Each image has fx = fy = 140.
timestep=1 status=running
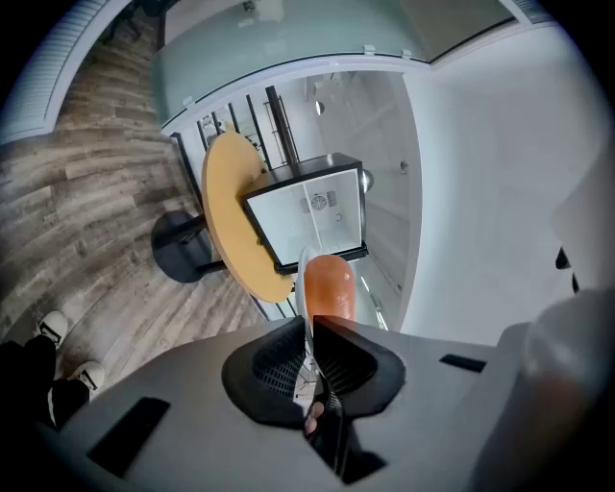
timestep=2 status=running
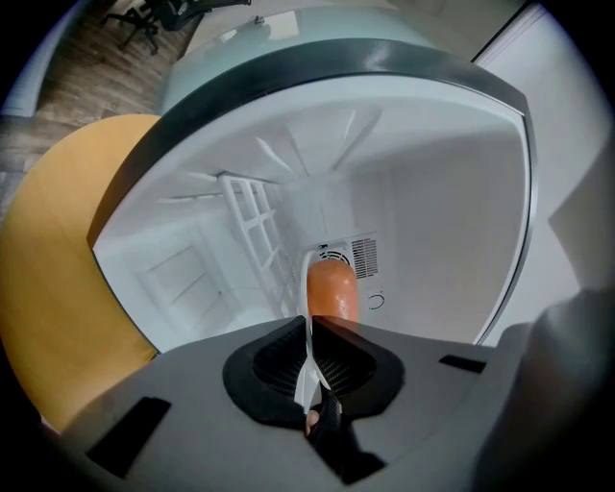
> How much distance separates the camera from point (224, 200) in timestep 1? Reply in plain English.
Relative to the camera, point (224, 200) in timestep 1 sits at a depth of 423 mm.
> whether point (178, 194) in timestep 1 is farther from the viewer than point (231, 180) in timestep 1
yes
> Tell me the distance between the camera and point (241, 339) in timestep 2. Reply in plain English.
The distance between the camera and point (241, 339) in timestep 2 comes out to 69 mm.
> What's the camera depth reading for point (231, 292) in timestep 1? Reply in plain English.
From the lens, point (231, 292) in timestep 1 is about 1201 mm away.
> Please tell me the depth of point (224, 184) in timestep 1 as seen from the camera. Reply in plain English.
The photo places point (224, 184) in timestep 1 at a depth of 436 mm.
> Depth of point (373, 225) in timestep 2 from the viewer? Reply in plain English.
Along the camera's viewing axis, point (373, 225) in timestep 2 is 257 mm out.
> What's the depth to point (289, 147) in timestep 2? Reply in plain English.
The camera is separated from point (289, 147) in timestep 2 by 71 mm.
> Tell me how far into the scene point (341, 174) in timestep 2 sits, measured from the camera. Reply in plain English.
As far as I can tell, point (341, 174) in timestep 2 is 225 mm from the camera.
